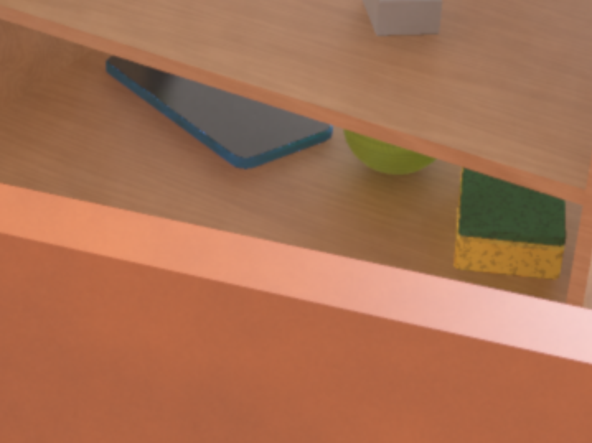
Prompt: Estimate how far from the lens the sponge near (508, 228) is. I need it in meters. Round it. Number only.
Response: 0.86

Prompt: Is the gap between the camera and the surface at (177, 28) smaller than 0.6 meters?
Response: no

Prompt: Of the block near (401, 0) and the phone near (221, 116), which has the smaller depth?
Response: block

